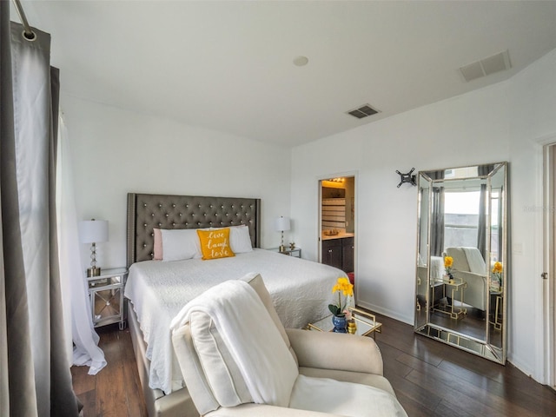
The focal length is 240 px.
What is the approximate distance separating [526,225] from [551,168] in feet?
1.66

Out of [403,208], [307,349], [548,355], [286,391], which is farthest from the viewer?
[403,208]

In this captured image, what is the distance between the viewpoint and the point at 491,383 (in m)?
1.94

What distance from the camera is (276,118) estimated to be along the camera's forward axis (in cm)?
329

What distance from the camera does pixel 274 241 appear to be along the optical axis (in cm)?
453

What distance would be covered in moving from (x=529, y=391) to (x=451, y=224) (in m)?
1.47

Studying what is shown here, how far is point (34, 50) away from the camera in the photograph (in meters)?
1.25

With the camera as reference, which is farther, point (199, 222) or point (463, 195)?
point (199, 222)

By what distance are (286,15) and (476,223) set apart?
2.62 m

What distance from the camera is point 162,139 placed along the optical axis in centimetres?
332

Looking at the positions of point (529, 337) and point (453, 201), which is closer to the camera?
point (529, 337)

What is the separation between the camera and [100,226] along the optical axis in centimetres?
257

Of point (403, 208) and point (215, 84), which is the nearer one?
point (215, 84)

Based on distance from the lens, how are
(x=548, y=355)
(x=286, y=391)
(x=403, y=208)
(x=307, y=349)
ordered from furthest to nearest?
1. (x=403, y=208)
2. (x=548, y=355)
3. (x=307, y=349)
4. (x=286, y=391)

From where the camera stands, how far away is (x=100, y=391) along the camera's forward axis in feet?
5.95

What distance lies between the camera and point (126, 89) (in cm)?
254

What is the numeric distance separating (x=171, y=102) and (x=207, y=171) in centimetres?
114

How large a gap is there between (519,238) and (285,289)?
2.20m

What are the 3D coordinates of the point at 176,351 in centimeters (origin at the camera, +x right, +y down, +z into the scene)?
(-41, 58, 97)

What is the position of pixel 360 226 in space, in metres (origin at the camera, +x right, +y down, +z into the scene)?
(1.23, 0.26, 3.52)

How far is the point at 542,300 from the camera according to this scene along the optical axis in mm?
1979

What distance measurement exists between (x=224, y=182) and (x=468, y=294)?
11.5 ft

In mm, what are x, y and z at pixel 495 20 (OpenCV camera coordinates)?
(1454, -1257, 1592)
